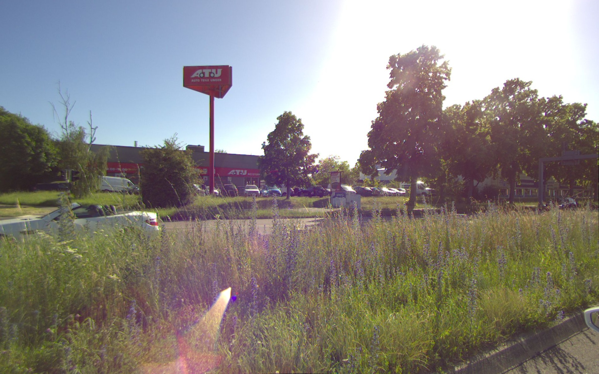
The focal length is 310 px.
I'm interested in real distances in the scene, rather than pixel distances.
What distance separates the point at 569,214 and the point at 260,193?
91.0 ft

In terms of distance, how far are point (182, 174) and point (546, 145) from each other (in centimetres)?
5065

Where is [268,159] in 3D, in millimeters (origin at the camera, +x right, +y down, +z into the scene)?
(-3378, -2887, 30727)

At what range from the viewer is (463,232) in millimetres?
5565

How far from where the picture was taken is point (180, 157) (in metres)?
26.6

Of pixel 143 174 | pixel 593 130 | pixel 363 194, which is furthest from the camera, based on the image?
pixel 593 130

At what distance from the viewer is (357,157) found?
32814 millimetres

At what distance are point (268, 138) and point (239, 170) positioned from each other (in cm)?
2679

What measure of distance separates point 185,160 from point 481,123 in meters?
39.5

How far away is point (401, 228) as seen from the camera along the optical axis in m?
5.31

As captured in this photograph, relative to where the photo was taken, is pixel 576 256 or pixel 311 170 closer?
pixel 576 256

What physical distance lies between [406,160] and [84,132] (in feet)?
103

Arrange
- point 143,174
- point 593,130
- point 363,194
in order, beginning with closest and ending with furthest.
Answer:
point 143,174, point 363,194, point 593,130

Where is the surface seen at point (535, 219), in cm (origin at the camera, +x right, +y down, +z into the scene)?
(617, 78, 811)

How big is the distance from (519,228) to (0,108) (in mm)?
67021

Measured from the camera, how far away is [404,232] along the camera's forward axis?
5181mm

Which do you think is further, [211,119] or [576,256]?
[211,119]

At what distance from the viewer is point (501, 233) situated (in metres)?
6.62

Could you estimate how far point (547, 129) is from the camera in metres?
46.8

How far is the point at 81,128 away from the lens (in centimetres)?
2902

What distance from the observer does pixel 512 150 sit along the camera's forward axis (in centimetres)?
3952

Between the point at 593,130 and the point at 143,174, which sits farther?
the point at 593,130

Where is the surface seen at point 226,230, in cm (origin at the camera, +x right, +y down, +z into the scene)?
(-106, 56, 433)
